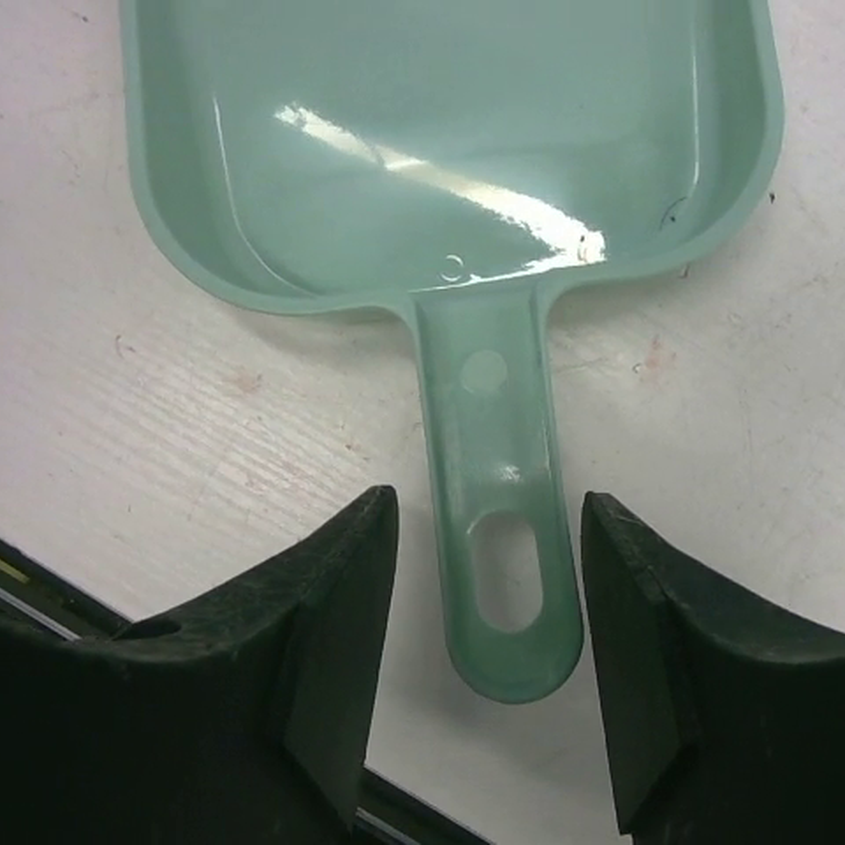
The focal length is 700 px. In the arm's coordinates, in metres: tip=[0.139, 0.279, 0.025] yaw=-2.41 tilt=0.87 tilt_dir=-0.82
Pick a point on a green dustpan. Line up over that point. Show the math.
Green dustpan: pixel (446, 162)
Where the gripper would land: (489, 507)
Error right in the image ≈ -0.012 m
Error up in the image ≈ 0.082 m
Image right, in the arm's axes = (cos(yaw), sin(yaw)) = (cos(-2.41), sin(-2.41)) = (-0.744, -0.668)
Image up, in the arm's axes = (-sin(yaw), cos(yaw)) = (0.668, -0.744)
Move = error right * image right + error up * image up = -0.012 * (-0.744, -0.668) + 0.082 * (0.668, -0.744) = (0.064, -0.053) m
Target = tip + move = (0.139, 0.279) + (0.064, -0.053) = (0.203, 0.226) m
Distance to move = sqrt(0.064^2 + (-0.053)^2) = 0.083 m
Already lined up (within 0.02 m)? 0.083 >= 0.02, so no
